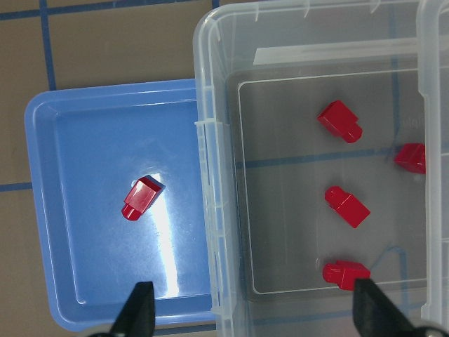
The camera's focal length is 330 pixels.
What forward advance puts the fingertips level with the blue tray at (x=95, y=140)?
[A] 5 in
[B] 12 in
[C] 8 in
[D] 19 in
B
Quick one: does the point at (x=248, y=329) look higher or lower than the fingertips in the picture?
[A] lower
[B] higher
A
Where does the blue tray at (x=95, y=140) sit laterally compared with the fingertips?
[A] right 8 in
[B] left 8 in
B
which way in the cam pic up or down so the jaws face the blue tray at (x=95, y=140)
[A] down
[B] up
B
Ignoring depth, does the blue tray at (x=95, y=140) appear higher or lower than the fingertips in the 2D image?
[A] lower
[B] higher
B
